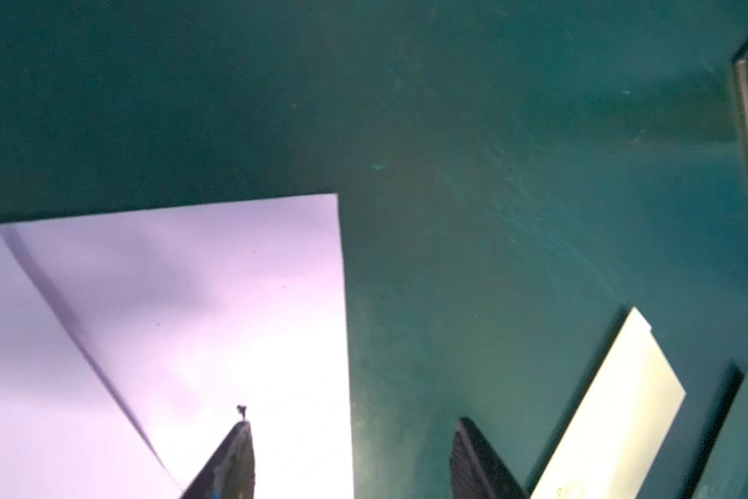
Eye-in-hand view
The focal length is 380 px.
Which border of the frame, left or right, lies furthest from the purple envelope?
(A) right
(B) left

A

Which way should the purple envelope be pushed to move it toward the middle of the photo, right or left?
(A) right
(B) left

A

